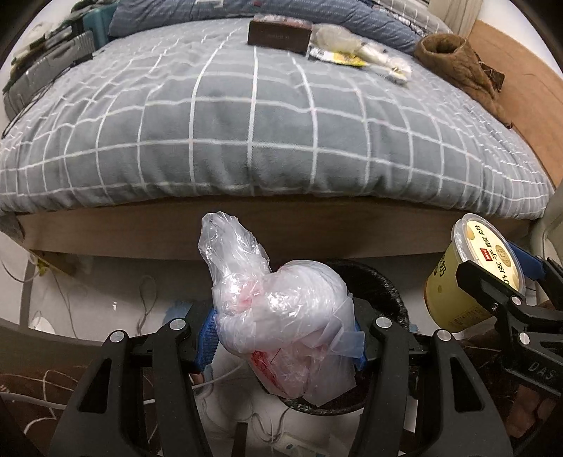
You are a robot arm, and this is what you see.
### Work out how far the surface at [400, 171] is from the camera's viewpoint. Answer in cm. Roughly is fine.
17

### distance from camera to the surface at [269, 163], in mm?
156

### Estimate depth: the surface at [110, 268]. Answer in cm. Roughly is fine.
55

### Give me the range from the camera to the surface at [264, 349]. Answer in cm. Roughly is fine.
8

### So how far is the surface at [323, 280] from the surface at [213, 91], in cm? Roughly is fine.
16

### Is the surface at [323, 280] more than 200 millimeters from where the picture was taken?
no

